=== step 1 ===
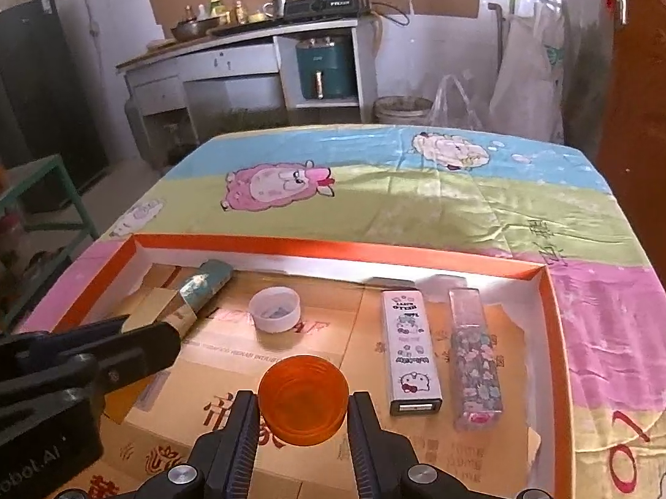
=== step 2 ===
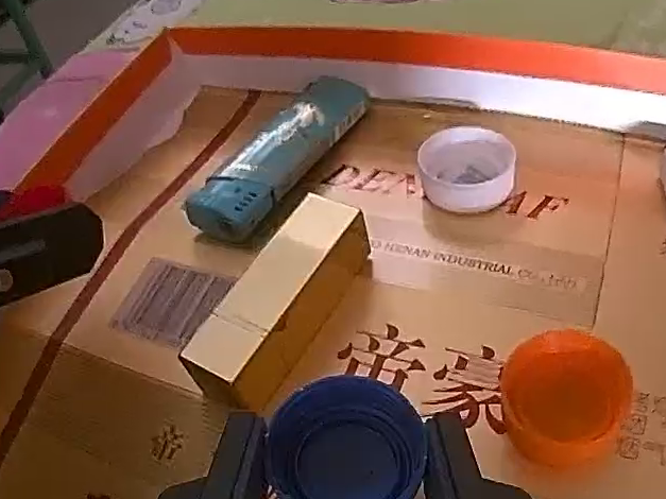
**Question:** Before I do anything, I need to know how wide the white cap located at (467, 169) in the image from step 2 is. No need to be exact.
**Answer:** Looks like 30 millimetres.

